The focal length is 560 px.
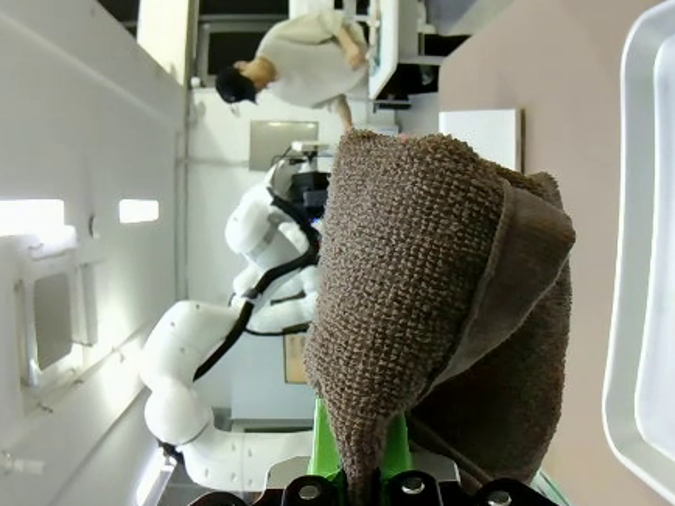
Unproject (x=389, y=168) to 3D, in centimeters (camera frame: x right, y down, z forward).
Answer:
(1.1, -1.7, 11.6)

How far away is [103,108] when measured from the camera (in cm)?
362.3

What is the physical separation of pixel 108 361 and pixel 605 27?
382.0 cm

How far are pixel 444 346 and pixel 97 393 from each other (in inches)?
150.69

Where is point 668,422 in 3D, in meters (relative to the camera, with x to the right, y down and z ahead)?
(0.259, 0.133, 0.380)

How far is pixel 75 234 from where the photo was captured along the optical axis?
10.500 ft

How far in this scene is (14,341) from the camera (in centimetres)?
245.2

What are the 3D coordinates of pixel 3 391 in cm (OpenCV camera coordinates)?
(-157.0, 65.1, 230.5)

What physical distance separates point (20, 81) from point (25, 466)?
190.8 centimetres

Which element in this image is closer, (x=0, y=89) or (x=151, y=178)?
(x=0, y=89)

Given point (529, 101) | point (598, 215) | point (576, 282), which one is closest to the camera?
point (598, 215)

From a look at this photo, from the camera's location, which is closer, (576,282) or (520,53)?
(576,282)

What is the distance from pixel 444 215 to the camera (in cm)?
11.0

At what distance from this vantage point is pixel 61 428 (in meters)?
2.872

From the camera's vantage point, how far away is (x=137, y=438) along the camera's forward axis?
410.8 centimetres

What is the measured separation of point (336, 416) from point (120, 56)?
14.279 feet

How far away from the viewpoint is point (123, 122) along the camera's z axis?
13.175 feet

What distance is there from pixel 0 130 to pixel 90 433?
1.992 meters

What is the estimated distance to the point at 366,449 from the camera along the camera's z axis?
0.112m

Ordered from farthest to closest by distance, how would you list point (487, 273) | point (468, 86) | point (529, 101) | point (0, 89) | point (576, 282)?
1. point (0, 89)
2. point (468, 86)
3. point (529, 101)
4. point (576, 282)
5. point (487, 273)

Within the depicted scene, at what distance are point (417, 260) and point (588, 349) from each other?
49.3 cm

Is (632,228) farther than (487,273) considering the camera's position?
Yes

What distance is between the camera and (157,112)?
16.109 ft
